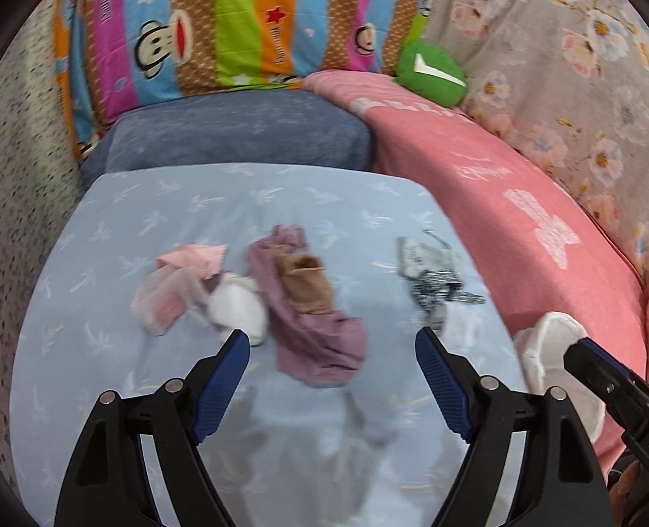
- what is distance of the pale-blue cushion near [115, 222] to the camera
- The range from the camera to the pale-blue cushion near [115, 222] is 0.295m.
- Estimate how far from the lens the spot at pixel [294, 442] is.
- The distance from the camera to the spot at pixel [294, 442] is 0.182m.
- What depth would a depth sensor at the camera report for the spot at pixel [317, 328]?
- The estimated depth of the spot at pixel [317, 328] from the camera is 0.191m.
